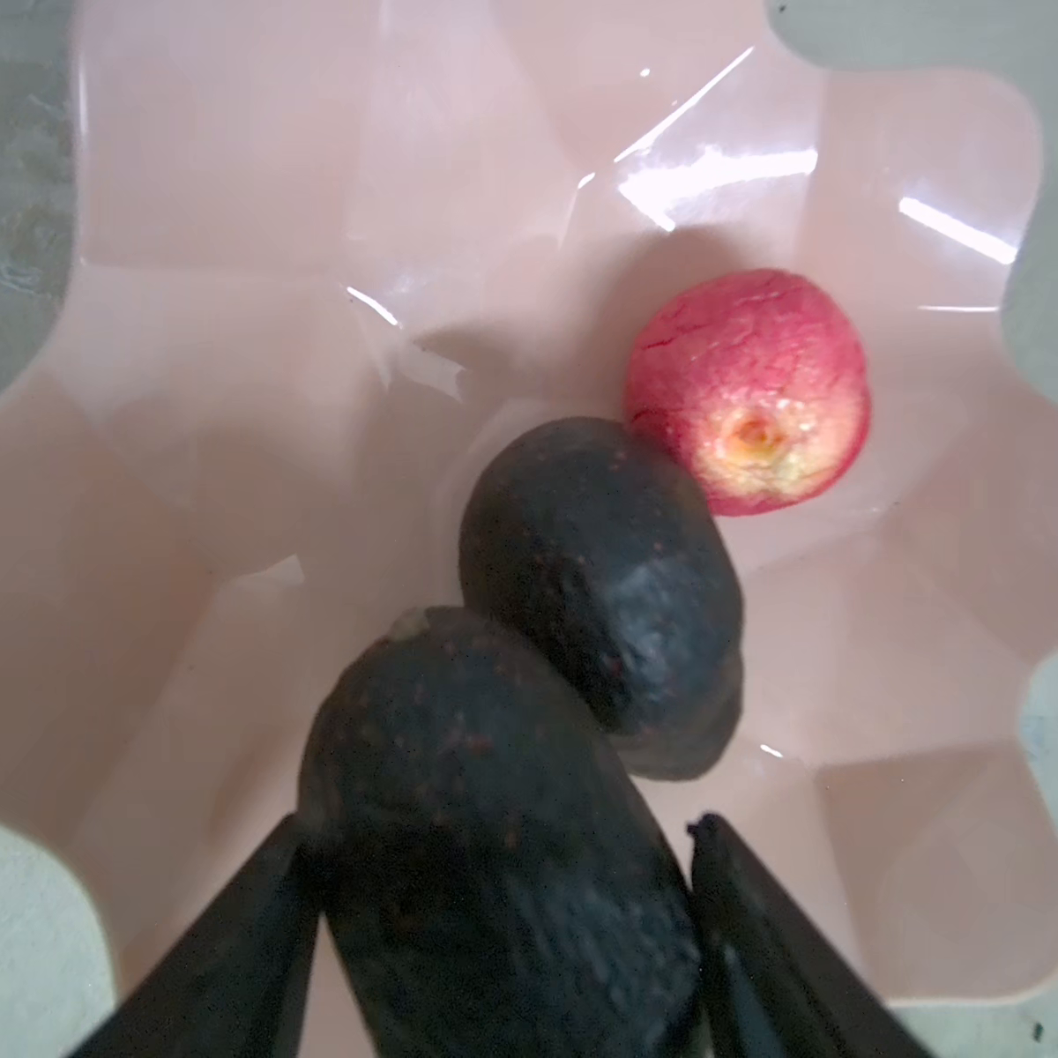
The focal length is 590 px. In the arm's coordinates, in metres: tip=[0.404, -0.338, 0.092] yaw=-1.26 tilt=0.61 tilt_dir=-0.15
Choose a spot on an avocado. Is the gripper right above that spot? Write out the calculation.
Avocado: pixel (497, 875)
Where the gripper would land: (512, 848)
Gap right in the image ≈ -0.010 m
Gap up in the image ≈ 0.009 m, after correcting for the viewing angle (in raw pixels, the point is below the landing spot)
Image right, in the arm's axes = (cos(yaw), sin(yaw)) = (cos(-1.26), sin(-1.26)) = (0.306, -0.952)
Image up, in the arm's axes = (-sin(yaw), cos(yaw)) = (0.952, 0.306)
Move = gap right · image right + gap up · image up = -0.010 · (0.306, -0.952) + 0.009 · (0.952, 0.306) = (0.006, 0.012) m
Target = tip + move = (0.404, -0.338) + (0.006, 0.012) = (0.410, -0.326) m
Length of the move = √(0.006² + 0.012²) = 0.013 m
Lined up (within 0.02 m)? 0.013 < 0.02, so yes
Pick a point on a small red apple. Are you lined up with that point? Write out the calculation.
Small red apple: pixel (744, 391)
Where the gripper would land: (512, 848)
Gap right in the image ≈ 0.059 m
Gap up in the image ≈ 0.079 m
Image right, in the arm's axes = (cos(yaw), sin(yaw)) = (cos(-1.26), sin(-1.26)) = (0.306, -0.952)
Image up, in the arm's axes = (-sin(yaw), cos(yaw)) = (0.952, 0.306)
Move = gap right · image right + gap up · image up = 0.059 · (0.306, -0.952) + 0.079 · (0.952, 0.306) = (0.093, -0.032) m
Target = tip + move = (0.404, -0.338) + (0.093, -0.032) = (0.497, -0.370) m
Length of the move = √(0.093² + (-0.032)²) = 0.098 m
Lined up (within 0.02 m)? 0.098 ≥ 0.02, so no
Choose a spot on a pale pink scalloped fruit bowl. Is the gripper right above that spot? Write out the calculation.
Pale pink scalloped fruit bowl: pixel (404, 200)
Where the gripper would land: (512, 848)
Gap right in the image ≈ -0.014 m
Gap up in the image ≈ 0.121 m
Image right, in the arm's axes = (cos(yaw), sin(yaw)) = (cos(-1.26), sin(-1.26)) = (0.306, -0.952)
Image up, in the arm's axes = (-sin(yaw), cos(yaw)) = (0.952, 0.306)
Move = gap right · image right + gap up · image up = -0.014 · (0.306, -0.952) + 0.121 · (0.952, 0.306) = (0.111, 0.050) m
Target = tip + move = (0.404, -0.338) + (0.111, 0.050) = (0.515, -0.288) m
Length of the move = √(0.111² + 0.050²) = 0.122 m
Lined up (within 0.02 m)? 0.122 ≥ 0.02, so no
